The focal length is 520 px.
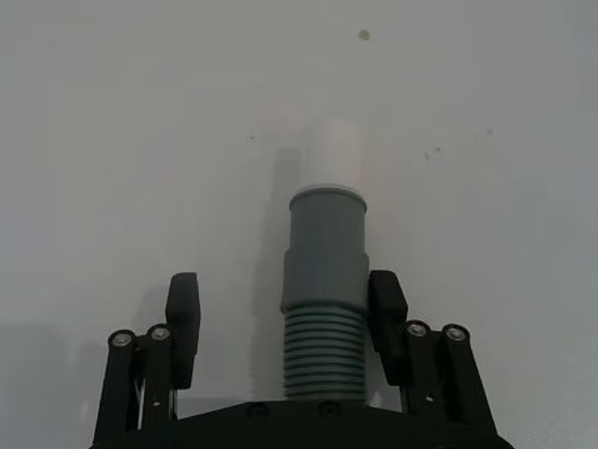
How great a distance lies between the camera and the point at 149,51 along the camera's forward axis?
0.810 feet

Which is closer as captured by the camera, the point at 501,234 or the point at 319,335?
the point at 319,335

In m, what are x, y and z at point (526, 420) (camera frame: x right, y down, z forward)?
(0.078, 0.068, 0.180)

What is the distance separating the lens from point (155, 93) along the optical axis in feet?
0.774

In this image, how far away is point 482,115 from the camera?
0.784ft

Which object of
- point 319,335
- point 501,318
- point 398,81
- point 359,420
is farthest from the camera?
point 398,81

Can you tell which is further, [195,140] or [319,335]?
[195,140]

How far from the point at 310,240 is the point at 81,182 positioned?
108 millimetres

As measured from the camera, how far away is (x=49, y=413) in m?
0.173

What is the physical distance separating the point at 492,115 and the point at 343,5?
0.308ft

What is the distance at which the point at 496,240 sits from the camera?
0.692 ft

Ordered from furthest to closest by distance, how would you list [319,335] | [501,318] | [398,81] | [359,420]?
[398,81], [501,318], [319,335], [359,420]

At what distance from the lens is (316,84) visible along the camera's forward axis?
242 millimetres

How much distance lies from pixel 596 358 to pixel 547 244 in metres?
0.046

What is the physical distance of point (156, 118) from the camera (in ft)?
0.754

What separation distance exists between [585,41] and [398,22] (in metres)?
0.092

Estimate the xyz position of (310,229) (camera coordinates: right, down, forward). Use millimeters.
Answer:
(4, 2, 171)

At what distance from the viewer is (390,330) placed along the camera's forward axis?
0.508ft

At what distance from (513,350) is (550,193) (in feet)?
0.237

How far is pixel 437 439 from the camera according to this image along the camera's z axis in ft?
0.352

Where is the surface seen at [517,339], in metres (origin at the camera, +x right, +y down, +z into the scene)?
(0.080, 0.042, 0.192)

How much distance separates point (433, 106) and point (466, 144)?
24 millimetres
